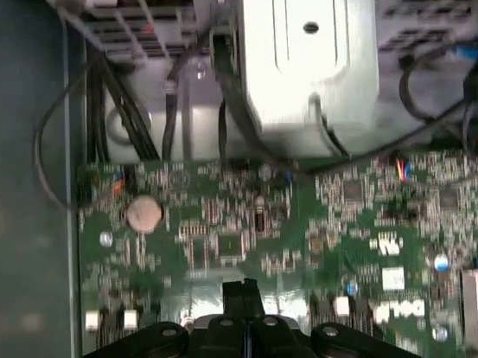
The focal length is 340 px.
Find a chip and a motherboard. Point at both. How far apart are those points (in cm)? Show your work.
Chip: pixel (449, 198), depth ~ 20.4 cm
Motherboard: pixel (381, 249), depth ~ 20.2 cm
Difference in the image plane ~ 5.1 cm
Depth difference = 20.4 - 20.2 = 0.2 cm
Distance = sqrt(difference in the image plane**2 + depth difference**2) = sqrt(5.1**2 + 0.2**2) = 5.1 cm
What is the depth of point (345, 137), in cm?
21.6
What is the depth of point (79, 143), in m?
0.21
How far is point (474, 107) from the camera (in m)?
0.21
